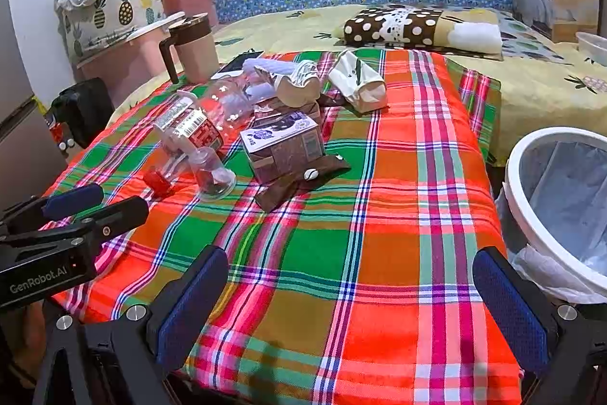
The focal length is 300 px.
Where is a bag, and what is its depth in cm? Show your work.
Location: (358, 82)
Edges: (344, 96), (374, 70)
Apparent size = sqrt((374 - 344)**2 + (96 - 70)**2) = 40 px
Actual size ~ 4.8 cm
Depth = focal length * actual size / apparent size = 300 * 4.8 / 40 = 36.0 cm
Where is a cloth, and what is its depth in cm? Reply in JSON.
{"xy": [363, 322], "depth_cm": 16.0}
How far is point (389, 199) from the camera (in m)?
0.242
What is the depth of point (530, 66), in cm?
67.5
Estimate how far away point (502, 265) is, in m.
0.089
